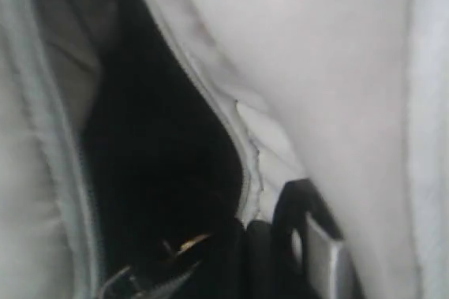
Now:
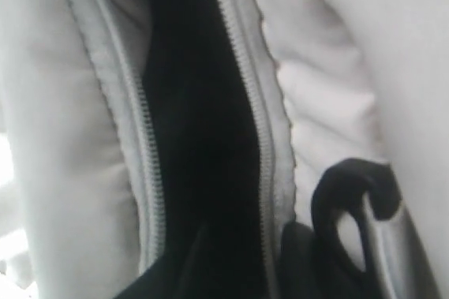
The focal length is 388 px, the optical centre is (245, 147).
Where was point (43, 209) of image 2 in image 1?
out of view
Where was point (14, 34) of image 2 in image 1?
out of view
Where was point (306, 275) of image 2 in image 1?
on the gripper
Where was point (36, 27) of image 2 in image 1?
out of view
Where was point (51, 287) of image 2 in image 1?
out of view
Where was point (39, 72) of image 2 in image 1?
out of view
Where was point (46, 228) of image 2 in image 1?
out of view
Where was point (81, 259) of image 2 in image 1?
out of view
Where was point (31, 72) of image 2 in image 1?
out of view
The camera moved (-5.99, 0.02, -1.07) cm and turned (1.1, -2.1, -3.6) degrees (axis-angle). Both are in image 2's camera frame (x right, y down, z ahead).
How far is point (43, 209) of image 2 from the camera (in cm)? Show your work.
Same point in image 1: out of view, so can't triangulate
Estimated depth ≈ 10.0 cm
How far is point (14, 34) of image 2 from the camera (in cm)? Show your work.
Same point in image 1: out of view, so can't triangulate
Estimated depth ≈ 9.4 cm
